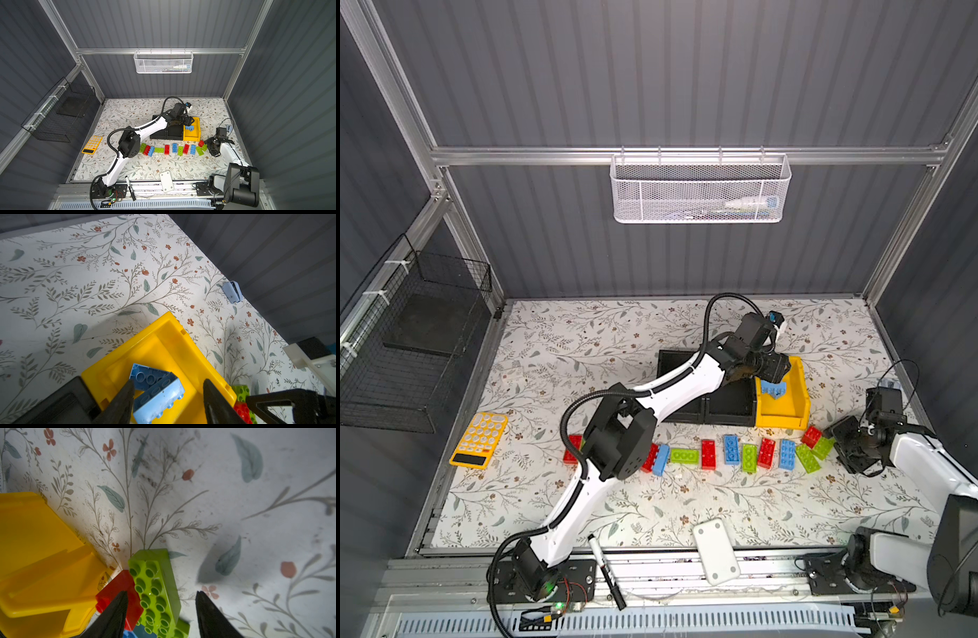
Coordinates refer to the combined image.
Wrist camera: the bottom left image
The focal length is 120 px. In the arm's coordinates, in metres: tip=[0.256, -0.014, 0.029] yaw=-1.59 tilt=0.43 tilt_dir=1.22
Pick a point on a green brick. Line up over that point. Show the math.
Green brick: pixel (154, 582)
Going straight down, the gripper lands at: (165, 595)
Gap right in the picture ≈ -0.009 m
Gap up in the picture ≈ 0.010 m
Picture right, in the arm's axes = (cos(yaw), sin(yaw)) = (cos(-1.59), sin(-1.59)) = (-0.019, -1.000)
Picture up, in the arm's axes = (-sin(yaw), cos(yaw)) = (1.000, -0.019)
Move = gap right × picture right + gap up × picture up = -0.009 × (-0.019, -1.000) + 0.010 × (1.000, -0.019) = (0.010, 0.009) m
New position = tip + move = (0.256, -0.014) + (0.010, 0.009) = (0.266, -0.005) m
Distance to move = √(0.010² + 0.009²) = 0.013 m
Lined up before the move (within 0.02 m)? 0.013 < 0.02, so yes
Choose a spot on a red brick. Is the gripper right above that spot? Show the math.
Red brick: pixel (118, 587)
Going straight down, the gripper lands at: (165, 595)
Gap right in the picture ≈ -0.047 m
Gap up in the picture ≈ -0.007 m, after correcting for the viewing angle (in raw pixels, the point is above the landing spot)
Picture right, in the arm's axes = (cos(yaw), sin(yaw)) = (cos(-1.59), sin(-1.59)) = (-0.019, -1.000)
Picture up, in the arm's axes = (-sin(yaw), cos(yaw)) = (1.000, -0.019)
Move = gap right × picture right + gap up × picture up = -0.047 × (-0.019, -1.000) + (-0.007) × (1.000, -0.019) = (-0.006, 0.047) m
New position = tip + move = (0.256, -0.014) + (-0.006, 0.047) = (0.250, 0.033) m
Distance to move = √((-0.006)² + 0.047²) = 0.047 m
Lined up (within 0.02 m)? 0.047 ≥ 0.02, so no
